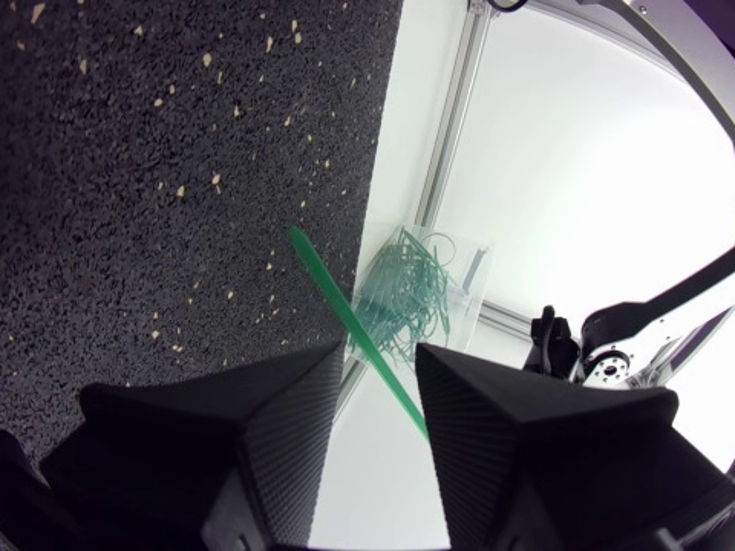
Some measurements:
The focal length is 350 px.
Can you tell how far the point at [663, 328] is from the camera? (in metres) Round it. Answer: About 0.25 metres
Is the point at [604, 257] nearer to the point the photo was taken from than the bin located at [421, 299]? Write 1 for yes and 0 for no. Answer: 0
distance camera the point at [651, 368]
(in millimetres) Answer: About 679 millimetres
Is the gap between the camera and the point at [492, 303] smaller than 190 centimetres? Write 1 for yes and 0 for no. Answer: 1
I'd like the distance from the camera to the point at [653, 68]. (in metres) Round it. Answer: About 0.38 metres
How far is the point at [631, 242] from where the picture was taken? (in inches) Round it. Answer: About 23 inches
